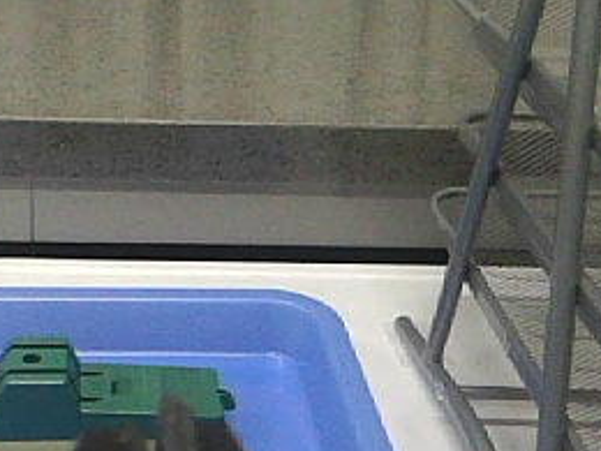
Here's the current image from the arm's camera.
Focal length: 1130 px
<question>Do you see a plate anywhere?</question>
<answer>No.</answer>
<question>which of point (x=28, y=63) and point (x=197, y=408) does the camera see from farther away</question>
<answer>Point (x=28, y=63).</answer>
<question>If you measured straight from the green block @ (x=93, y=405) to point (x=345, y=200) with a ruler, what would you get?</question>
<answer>26.8 cm.</answer>
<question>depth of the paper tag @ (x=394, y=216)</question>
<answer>I can't spot any paper tag.</answer>
